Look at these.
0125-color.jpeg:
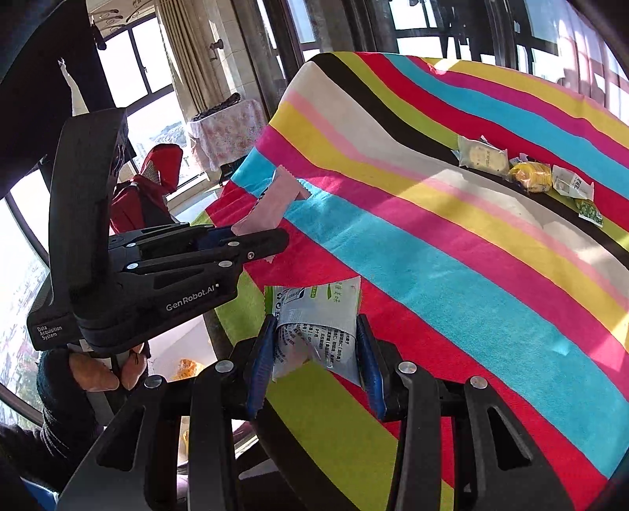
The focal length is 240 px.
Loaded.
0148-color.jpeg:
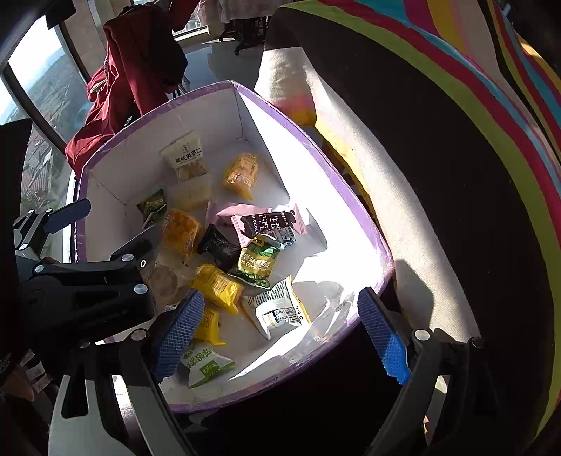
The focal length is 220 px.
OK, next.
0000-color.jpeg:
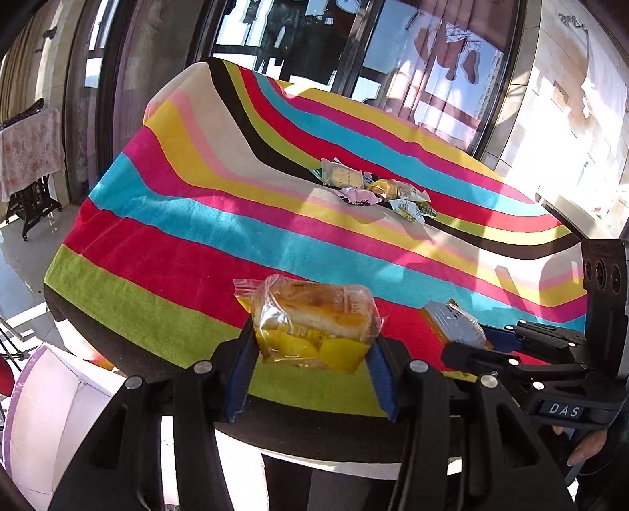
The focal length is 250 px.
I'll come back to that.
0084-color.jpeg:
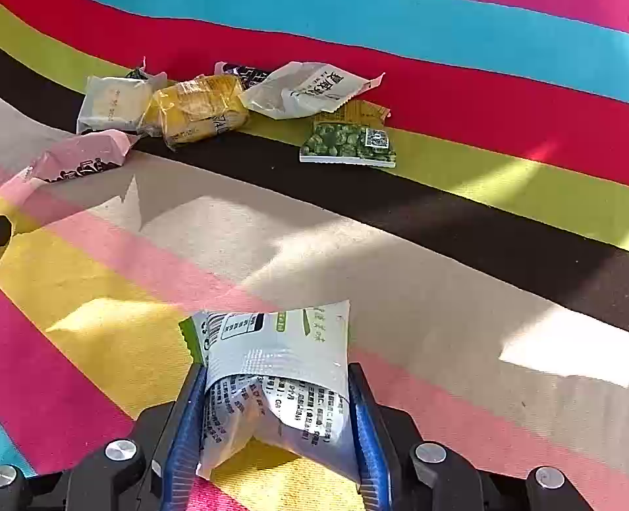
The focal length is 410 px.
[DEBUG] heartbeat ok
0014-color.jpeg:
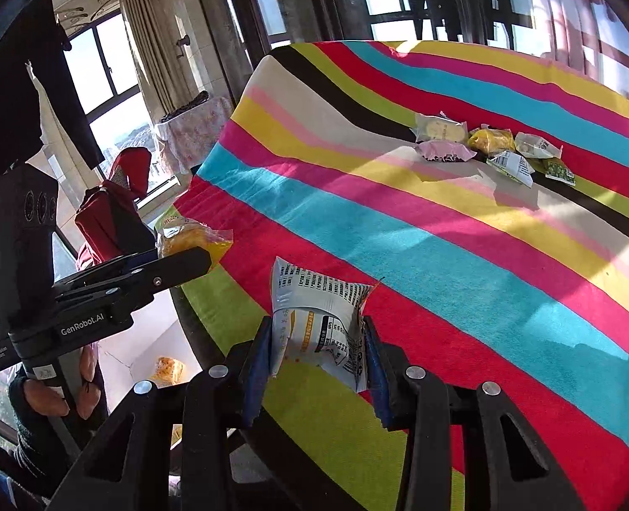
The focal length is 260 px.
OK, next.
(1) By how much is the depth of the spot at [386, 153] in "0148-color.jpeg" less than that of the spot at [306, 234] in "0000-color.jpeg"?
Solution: 17.7 centimeters
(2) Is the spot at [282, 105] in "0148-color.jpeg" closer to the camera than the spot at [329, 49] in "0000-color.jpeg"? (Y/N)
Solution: Y
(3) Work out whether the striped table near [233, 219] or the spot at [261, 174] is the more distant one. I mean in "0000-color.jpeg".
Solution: the spot at [261, 174]
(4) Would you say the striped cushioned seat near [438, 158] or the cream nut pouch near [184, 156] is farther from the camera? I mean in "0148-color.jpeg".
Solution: the cream nut pouch
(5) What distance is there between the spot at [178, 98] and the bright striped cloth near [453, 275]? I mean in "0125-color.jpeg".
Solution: 257.3 centimeters
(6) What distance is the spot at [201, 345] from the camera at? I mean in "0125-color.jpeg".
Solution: 44.5 centimeters
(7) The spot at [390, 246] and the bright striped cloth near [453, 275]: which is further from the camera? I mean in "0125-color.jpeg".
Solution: the spot at [390, 246]
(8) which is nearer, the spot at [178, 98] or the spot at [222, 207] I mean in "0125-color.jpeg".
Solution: the spot at [222, 207]
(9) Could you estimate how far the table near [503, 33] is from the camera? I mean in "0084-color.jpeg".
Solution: 23.1 centimeters
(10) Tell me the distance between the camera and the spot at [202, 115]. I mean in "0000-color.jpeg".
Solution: 27.7 centimeters
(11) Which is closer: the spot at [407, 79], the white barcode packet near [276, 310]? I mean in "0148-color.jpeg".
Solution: the spot at [407, 79]
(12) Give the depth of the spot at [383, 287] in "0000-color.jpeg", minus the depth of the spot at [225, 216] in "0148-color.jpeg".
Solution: -4.0 centimeters
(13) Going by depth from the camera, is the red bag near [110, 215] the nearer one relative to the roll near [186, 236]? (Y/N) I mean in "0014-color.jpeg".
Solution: N
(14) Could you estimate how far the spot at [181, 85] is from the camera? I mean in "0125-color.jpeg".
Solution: 157.2 centimeters
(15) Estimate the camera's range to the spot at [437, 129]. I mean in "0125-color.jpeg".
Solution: 32.7 centimeters
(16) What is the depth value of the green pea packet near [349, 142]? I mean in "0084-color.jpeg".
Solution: 21.5 centimeters
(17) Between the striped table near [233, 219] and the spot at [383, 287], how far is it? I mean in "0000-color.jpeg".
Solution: 16.8 centimeters
